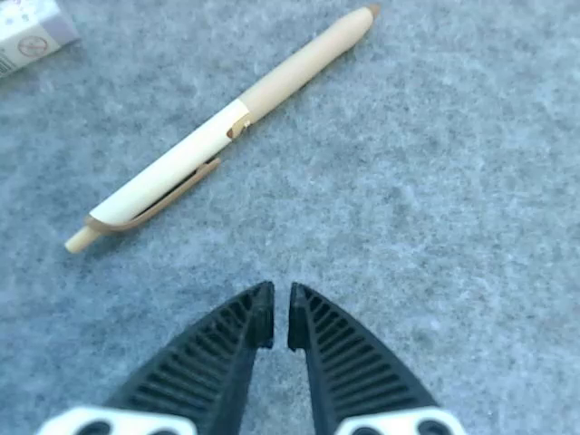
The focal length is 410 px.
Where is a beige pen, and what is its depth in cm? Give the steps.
Pixel: (217, 137)
Edges: (71, 252), (376, 16)
Size in pixels = √((376 - 71)² + (252 - 16)²) = 386 px
True size ≈ 14.2 cm
Depth = focal length × true size / size in pixels = 410 × 14.2 / 386 = 15.1 cm
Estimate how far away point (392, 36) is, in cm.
16.2
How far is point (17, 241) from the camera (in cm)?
14.5
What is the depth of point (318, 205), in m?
0.15
